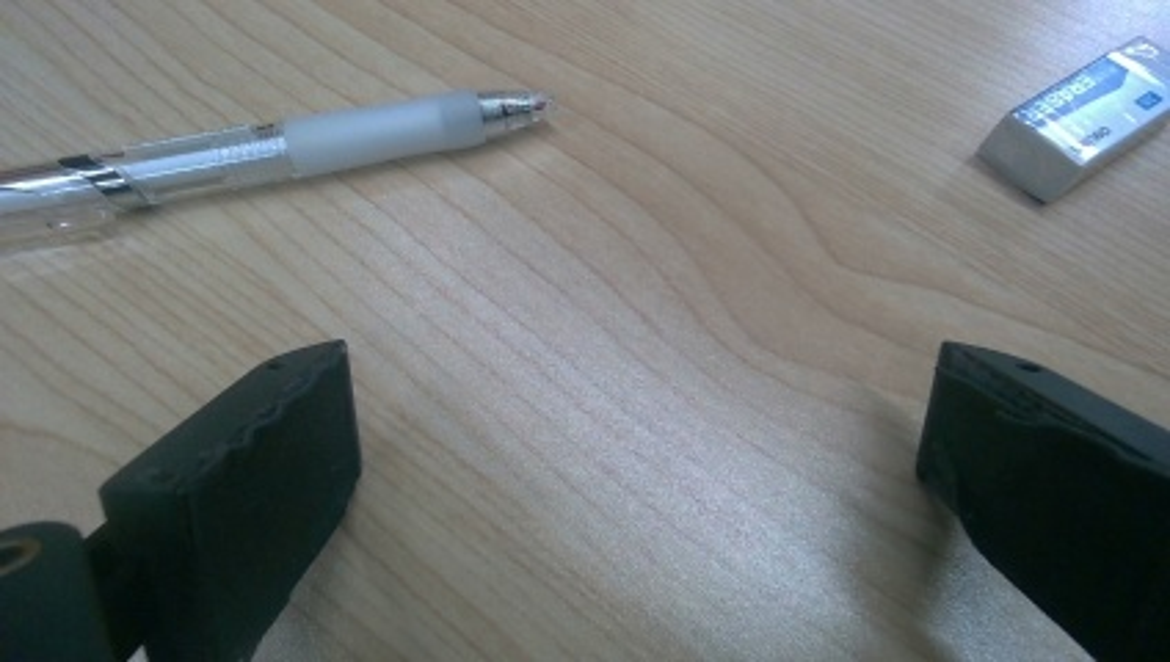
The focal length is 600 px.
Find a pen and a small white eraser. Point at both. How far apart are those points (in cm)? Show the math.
Pen: pixel (67, 197), depth ≈ 11.4 cm
Small white eraser: pixel (1074, 128), depth ≈ 11.6 cm
Difference in the image plane ≈ 19.5 cm
Depth difference = 11.6 - 11.4 = 0.2 cm
Distance = √(difference in the image plane² + depth difference²) = √(19.5² + 0.2²) = 19.5 cm
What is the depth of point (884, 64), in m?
0.141
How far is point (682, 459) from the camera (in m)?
0.099
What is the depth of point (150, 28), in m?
0.148
